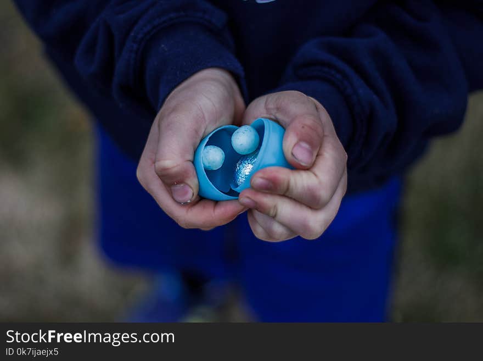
the foil-wrapped chocolate egg @ (x=244, y=167) depth value (mm) ... 552
range offset the blue pants @ (x=253, y=261) behind the open plastic egg @ (x=237, y=161) (mm) ... 244
lens-to-blue pastel candy @ (x=245, y=140) distance (mm) ... 531
the point at (x=164, y=57) vs the point at (x=376, y=274) nearer ... point at (x=164, y=57)
the point at (x=455, y=117) depth value (mm) ... 602
spatial distance the open plastic egg @ (x=237, y=161) to the foil-wrapped chocolate egg @ (x=244, y=167) (mm) ... 28
the point at (x=24, y=239) z-depth (mm) ... 1125
